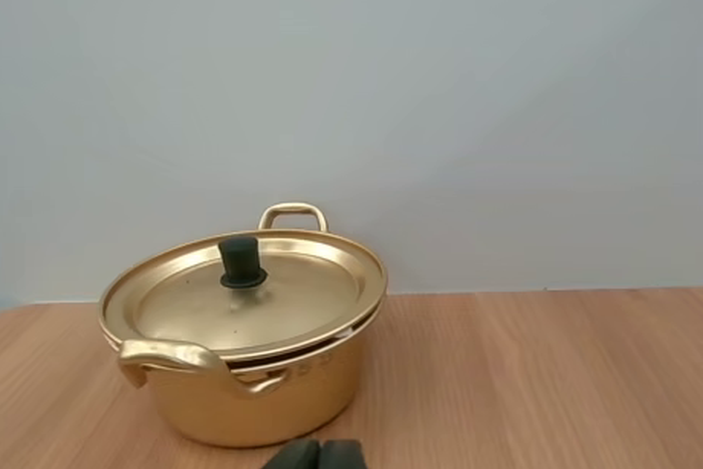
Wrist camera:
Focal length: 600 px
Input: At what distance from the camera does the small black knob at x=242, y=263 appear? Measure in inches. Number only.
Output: 13.6
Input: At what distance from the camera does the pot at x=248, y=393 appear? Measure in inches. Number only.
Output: 11.8
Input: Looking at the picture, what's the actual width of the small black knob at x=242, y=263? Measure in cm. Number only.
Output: 2.2
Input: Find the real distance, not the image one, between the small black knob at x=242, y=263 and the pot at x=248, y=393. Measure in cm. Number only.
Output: 8.5
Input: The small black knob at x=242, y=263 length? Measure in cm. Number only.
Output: 3.1
